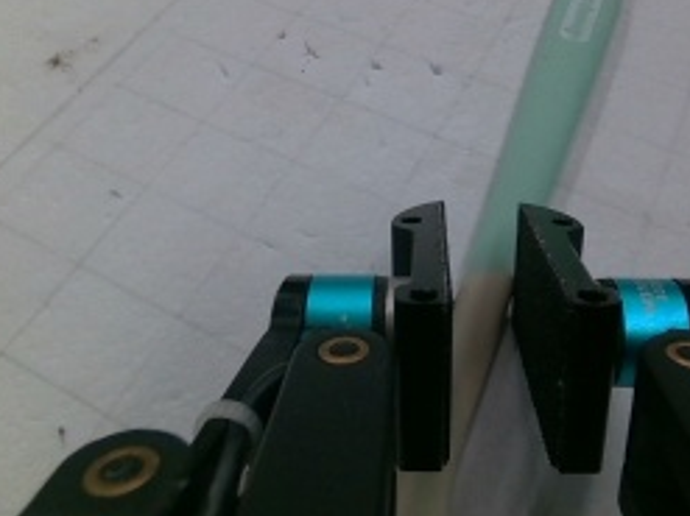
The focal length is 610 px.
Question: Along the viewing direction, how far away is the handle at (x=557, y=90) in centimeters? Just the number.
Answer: 12.7

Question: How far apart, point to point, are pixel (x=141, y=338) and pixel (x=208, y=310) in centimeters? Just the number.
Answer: 1.2

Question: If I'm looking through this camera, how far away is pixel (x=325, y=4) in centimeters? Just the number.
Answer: 15.5

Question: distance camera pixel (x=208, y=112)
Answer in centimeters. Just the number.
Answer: 13.9

